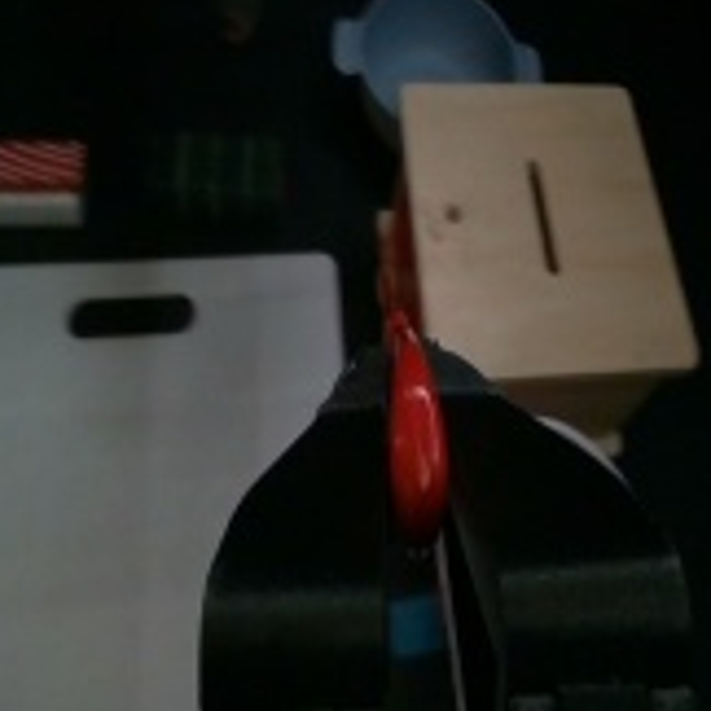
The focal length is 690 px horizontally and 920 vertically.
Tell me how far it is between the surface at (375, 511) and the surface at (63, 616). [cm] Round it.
34 centimeters

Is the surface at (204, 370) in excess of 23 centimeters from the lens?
Yes

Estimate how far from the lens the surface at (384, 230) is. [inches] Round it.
19 inches

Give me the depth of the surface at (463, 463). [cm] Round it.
10 centimeters

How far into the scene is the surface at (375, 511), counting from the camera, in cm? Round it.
9 centimeters

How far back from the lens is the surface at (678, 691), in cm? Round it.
7 centimeters

